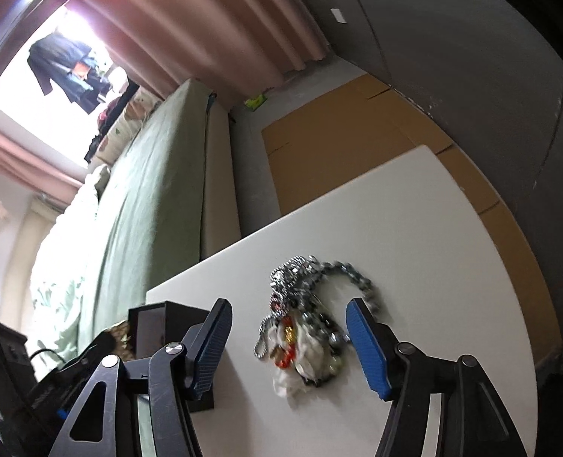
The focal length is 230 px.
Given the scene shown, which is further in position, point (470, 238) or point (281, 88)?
point (281, 88)

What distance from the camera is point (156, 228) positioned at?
444mm

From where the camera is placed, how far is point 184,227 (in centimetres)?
52.5

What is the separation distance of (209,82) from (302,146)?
800mm

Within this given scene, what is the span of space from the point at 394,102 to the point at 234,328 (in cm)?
96.8

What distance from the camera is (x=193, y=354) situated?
6.9 cm

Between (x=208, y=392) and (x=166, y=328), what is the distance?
0.268 ft

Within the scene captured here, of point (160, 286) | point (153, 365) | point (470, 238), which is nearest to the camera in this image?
point (153, 365)

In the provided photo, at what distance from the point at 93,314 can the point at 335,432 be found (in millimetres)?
715

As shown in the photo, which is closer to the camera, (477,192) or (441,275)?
(441,275)

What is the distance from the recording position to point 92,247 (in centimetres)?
80.8

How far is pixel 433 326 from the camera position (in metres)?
0.119

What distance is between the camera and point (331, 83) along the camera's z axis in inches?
40.82

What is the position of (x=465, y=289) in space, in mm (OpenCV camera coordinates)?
(124, 38, 115)

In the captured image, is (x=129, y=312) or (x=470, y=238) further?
(x=129, y=312)

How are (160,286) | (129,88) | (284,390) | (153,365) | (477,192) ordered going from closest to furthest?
(153,365) < (284,390) < (160,286) < (477,192) < (129,88)

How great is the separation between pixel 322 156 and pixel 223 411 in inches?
33.10

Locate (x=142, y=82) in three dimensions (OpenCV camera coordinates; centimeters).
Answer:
(-86.5, -93.5, 104.4)

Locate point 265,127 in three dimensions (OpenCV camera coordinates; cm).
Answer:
(-8.8, -54.1, 115.9)

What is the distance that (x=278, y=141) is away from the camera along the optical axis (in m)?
1.035

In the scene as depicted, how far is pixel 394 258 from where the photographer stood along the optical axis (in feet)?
0.509

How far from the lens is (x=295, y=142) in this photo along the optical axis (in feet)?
3.163

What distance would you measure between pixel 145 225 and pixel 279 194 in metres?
0.534
